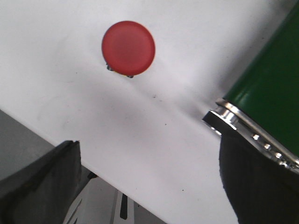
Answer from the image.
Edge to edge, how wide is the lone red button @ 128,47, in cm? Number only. 3.8
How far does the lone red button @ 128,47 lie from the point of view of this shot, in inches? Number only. 6.3
